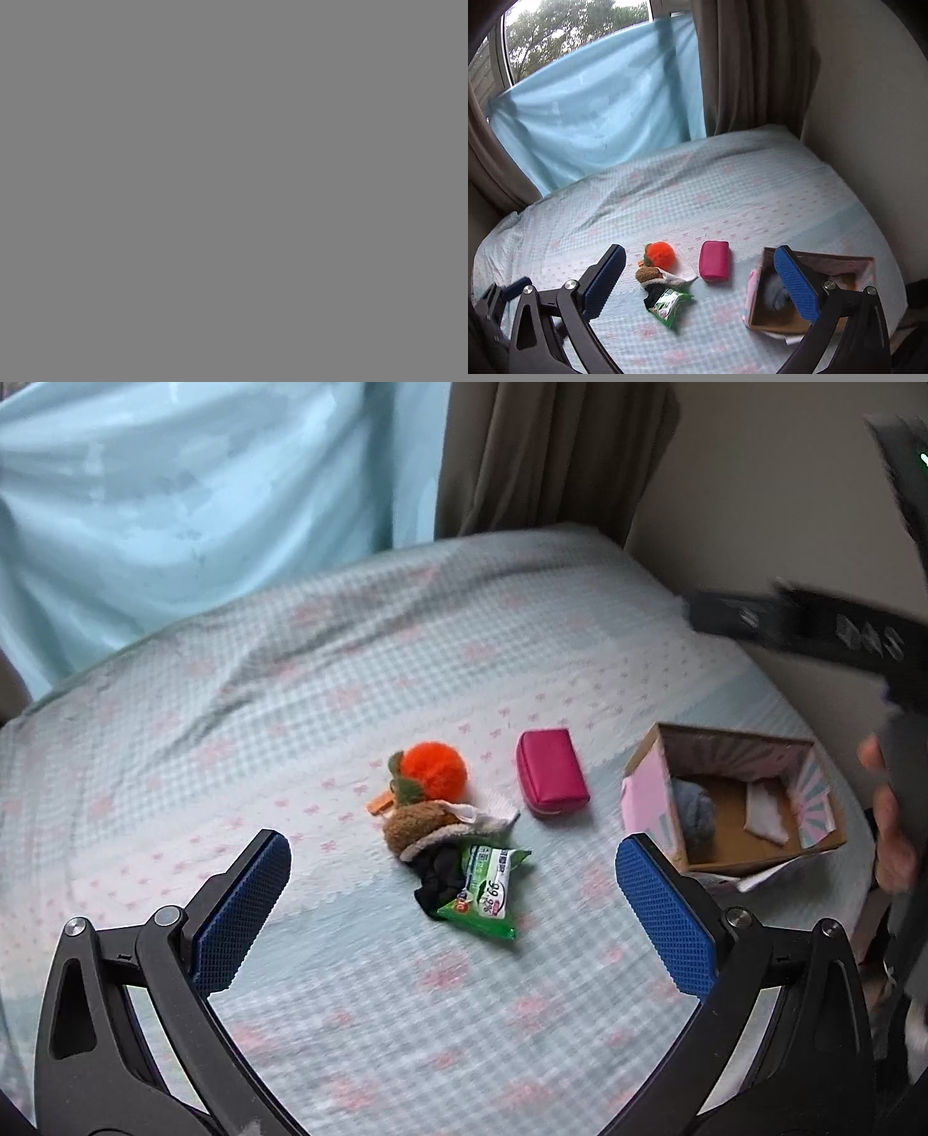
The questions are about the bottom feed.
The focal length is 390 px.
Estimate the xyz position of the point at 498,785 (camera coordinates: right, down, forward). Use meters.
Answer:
(0.040, 0.032, 0.458)

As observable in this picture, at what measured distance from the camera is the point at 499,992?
33.2 centimetres

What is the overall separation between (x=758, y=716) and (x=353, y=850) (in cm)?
70.4

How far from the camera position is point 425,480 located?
741mm

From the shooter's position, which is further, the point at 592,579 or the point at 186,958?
the point at 592,579

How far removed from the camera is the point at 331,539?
2.590ft

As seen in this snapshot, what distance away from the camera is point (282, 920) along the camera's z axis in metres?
0.343

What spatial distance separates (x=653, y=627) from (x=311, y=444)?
80.9cm

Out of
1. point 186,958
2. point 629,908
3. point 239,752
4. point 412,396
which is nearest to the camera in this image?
point 186,958

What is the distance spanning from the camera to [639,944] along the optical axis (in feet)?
1.186

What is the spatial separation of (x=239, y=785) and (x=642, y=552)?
3.643ft

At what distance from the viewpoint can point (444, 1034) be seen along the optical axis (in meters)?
0.303

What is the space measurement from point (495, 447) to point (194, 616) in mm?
669

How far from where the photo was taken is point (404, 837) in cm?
36.8

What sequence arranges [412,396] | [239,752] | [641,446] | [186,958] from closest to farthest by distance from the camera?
[186,958]
[239,752]
[412,396]
[641,446]

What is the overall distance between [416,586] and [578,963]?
23.05 inches

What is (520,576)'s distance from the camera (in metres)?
0.664

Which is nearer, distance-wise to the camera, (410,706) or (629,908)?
(629,908)

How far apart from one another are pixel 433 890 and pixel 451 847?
4.8 centimetres

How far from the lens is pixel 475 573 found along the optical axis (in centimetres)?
62.9

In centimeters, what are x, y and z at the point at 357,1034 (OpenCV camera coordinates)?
(-9.9, 26.7, 29.3)

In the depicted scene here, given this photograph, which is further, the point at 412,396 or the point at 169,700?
the point at 412,396

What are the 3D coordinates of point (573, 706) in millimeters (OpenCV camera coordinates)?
(156, -74, 531)
